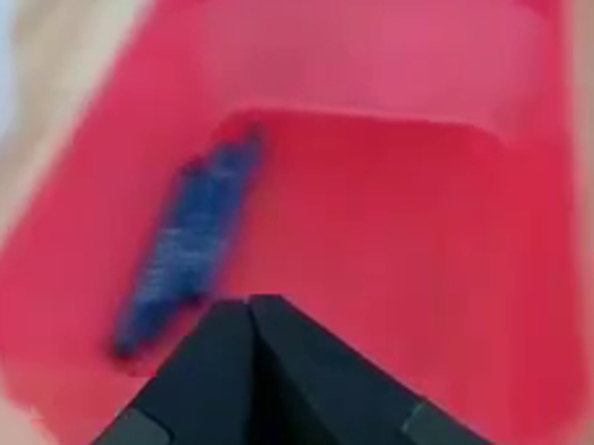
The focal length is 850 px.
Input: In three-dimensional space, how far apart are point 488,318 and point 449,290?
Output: Estimated: 1.5 cm.
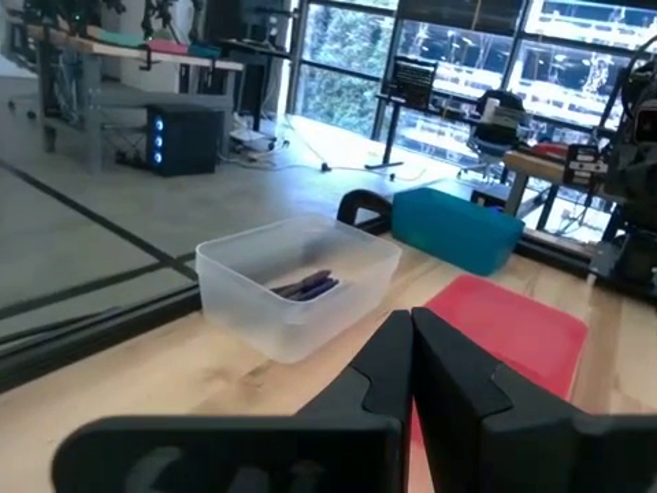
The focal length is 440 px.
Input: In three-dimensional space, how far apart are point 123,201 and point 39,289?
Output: Estimated: 106.6 cm.
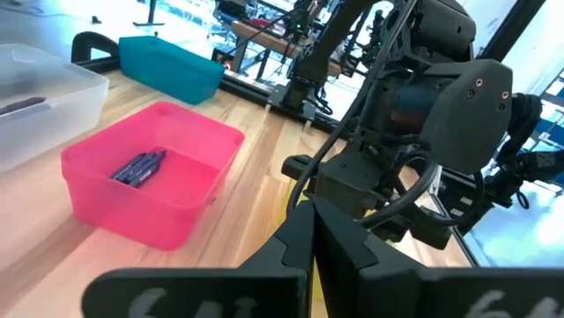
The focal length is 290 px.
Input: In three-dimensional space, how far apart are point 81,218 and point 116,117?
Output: Estimated: 21.8 cm.
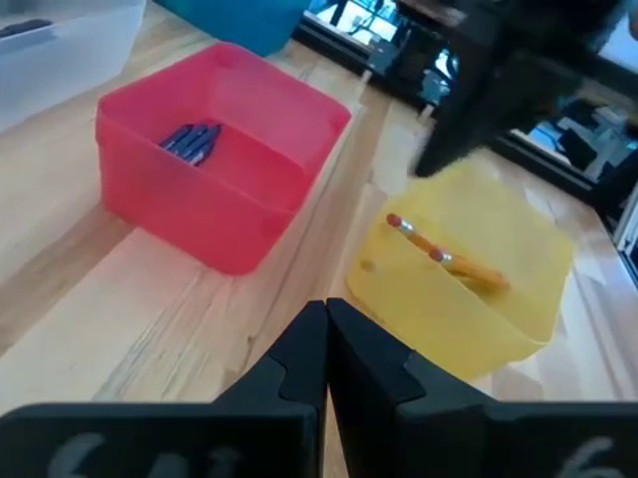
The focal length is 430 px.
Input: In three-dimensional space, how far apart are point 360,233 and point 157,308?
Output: Estimated: 19.4 cm.
